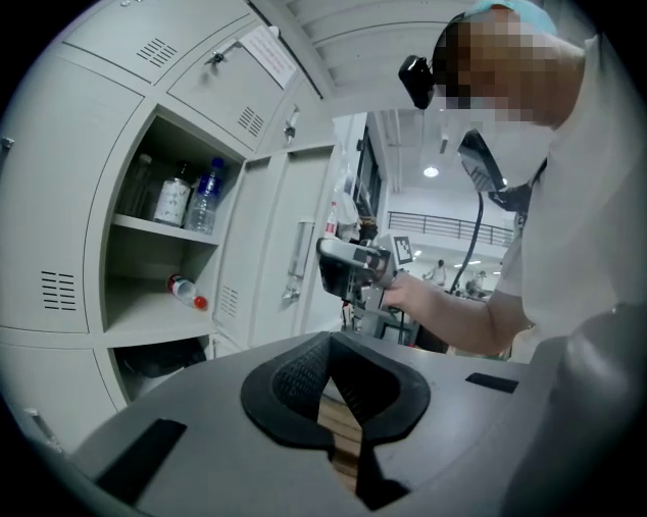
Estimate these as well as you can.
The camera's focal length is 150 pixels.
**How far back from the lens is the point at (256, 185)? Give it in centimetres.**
approx. 32.2 cm

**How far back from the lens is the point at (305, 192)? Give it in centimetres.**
approx. 27.2 cm

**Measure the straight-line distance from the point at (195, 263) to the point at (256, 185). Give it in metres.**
approx. 0.349 m

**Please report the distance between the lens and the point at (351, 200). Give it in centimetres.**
approx. 141.6 cm

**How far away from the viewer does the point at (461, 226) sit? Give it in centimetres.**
approx. 435.9 cm

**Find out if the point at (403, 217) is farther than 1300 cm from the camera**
no

